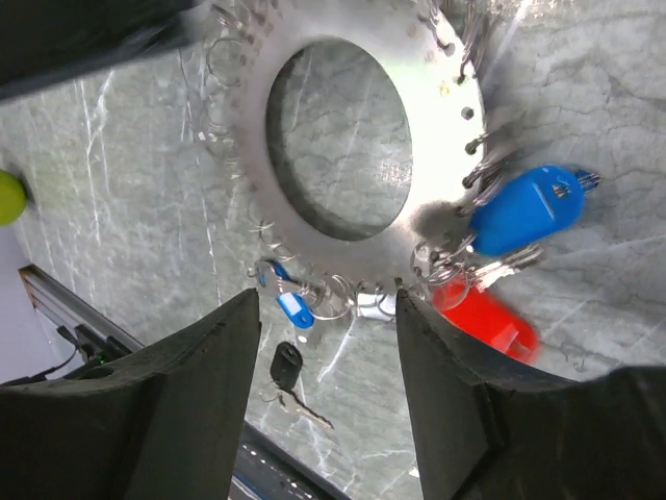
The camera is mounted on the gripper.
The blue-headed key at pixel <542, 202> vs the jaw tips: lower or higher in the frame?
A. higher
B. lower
A. higher
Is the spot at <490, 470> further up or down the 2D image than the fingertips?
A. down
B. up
A. down
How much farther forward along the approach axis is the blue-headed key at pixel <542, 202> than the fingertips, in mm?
15 millimetres
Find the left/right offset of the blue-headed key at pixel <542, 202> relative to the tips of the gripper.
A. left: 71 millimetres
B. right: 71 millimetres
B. right: 71 millimetres
